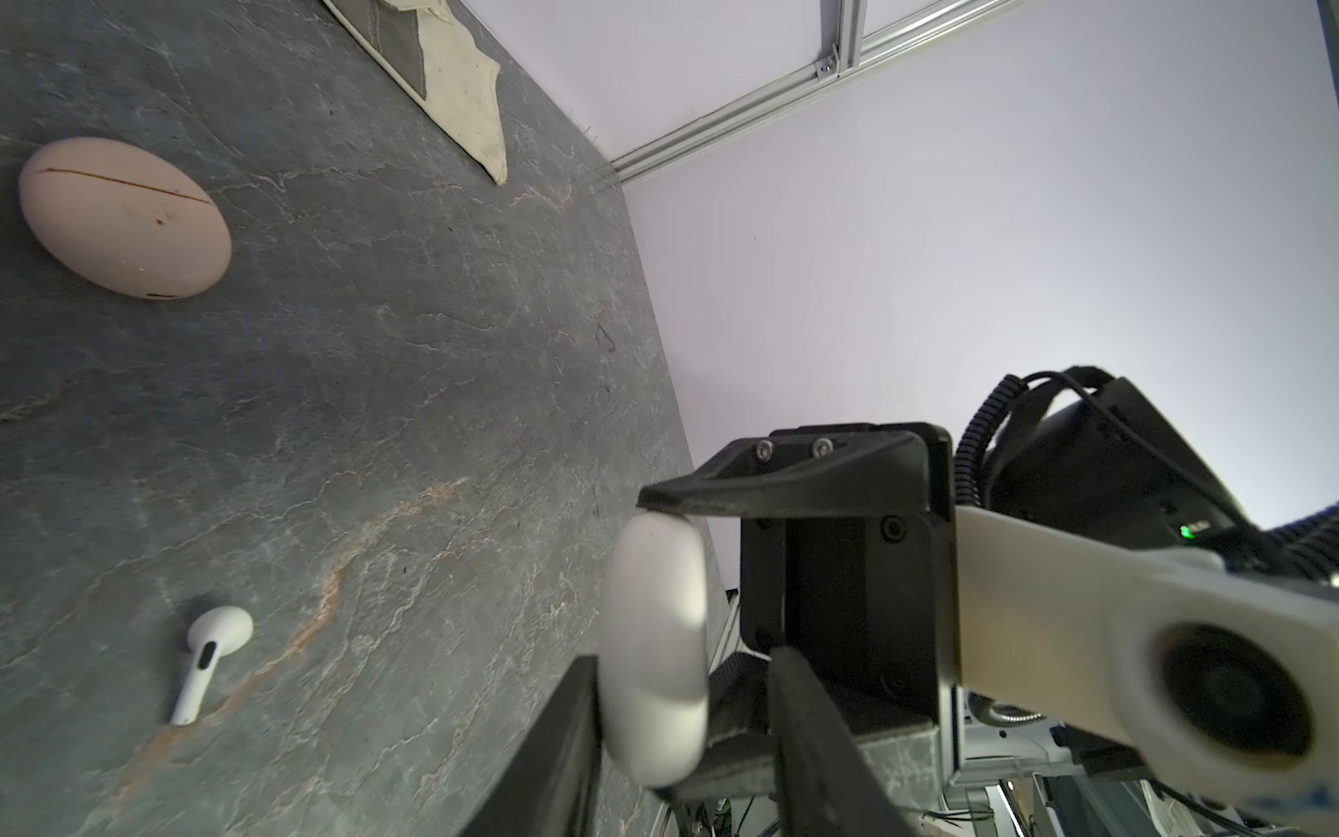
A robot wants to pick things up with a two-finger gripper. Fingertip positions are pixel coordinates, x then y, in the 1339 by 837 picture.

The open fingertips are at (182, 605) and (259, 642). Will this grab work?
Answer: Yes

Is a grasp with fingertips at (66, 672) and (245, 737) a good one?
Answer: No

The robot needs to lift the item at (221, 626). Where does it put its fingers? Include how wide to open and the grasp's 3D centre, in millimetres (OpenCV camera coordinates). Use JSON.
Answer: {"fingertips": [[112, 617], [277, 679]], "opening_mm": 53, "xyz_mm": [-160, 76, 158]}

